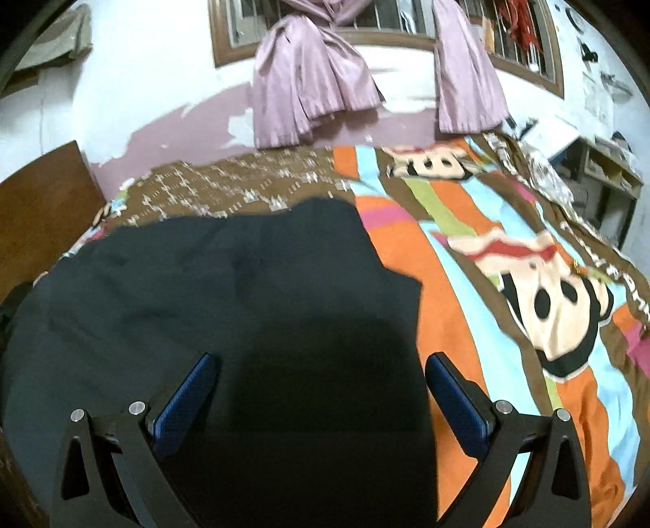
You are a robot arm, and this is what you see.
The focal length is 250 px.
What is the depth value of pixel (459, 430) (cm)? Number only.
6.8
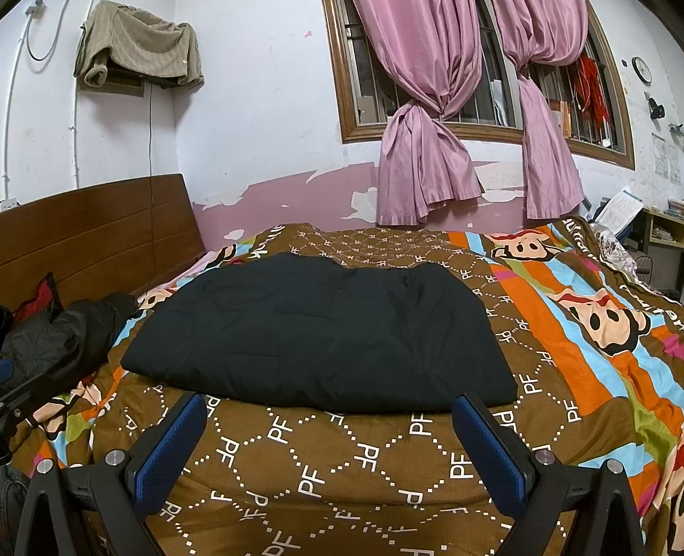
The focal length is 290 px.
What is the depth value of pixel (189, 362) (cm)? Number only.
32.4
